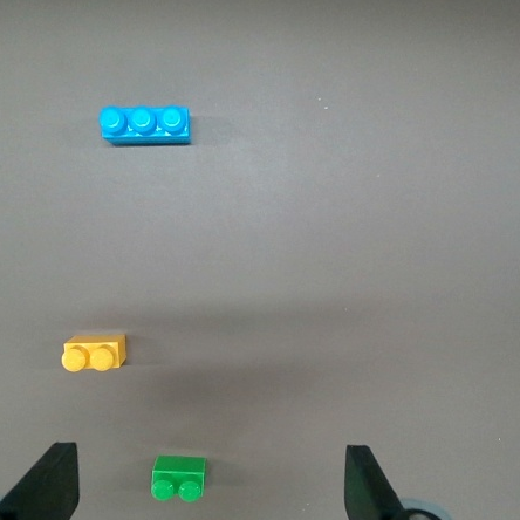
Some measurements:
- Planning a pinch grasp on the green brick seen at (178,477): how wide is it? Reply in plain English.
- Around 65 millimeters, I'd say.
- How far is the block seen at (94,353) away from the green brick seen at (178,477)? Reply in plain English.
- Just about 186 millimeters.
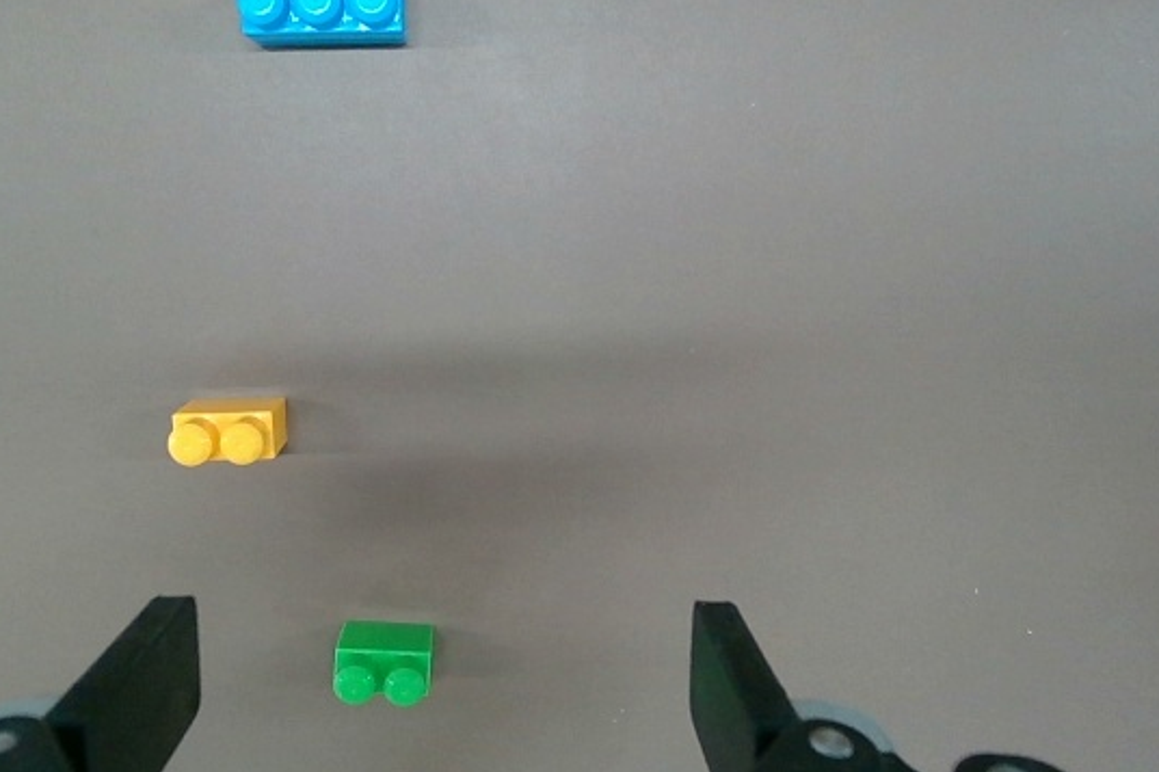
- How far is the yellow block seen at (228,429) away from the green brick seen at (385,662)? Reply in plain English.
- Just about 189 millimeters.
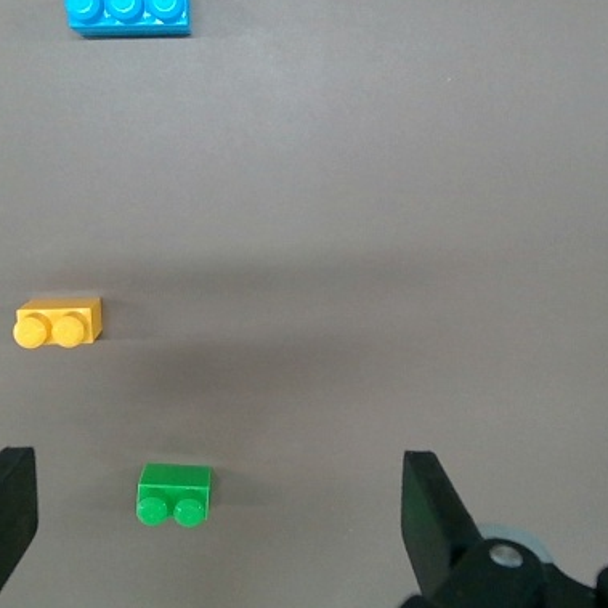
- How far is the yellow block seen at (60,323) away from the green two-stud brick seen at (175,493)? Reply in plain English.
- Just about 185 millimeters.
